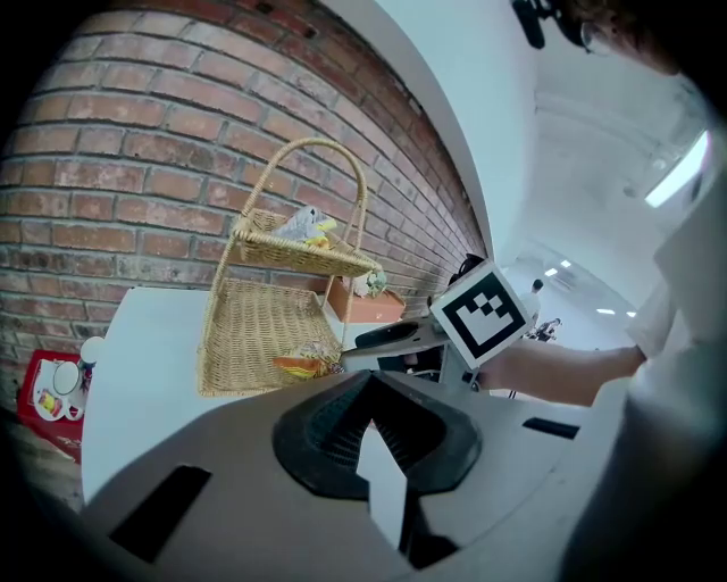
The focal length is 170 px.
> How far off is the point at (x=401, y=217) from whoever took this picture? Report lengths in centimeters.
Depth: 61.6 centimeters.
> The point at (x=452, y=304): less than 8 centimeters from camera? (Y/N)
N
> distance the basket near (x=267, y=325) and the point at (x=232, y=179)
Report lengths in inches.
Looks like 11.7 inches.
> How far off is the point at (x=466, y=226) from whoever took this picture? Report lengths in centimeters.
That's 106.6 centimeters.
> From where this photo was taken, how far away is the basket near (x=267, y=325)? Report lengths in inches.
Around 11.9 inches.
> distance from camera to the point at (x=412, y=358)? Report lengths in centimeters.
Approximately 15.7 centimeters.
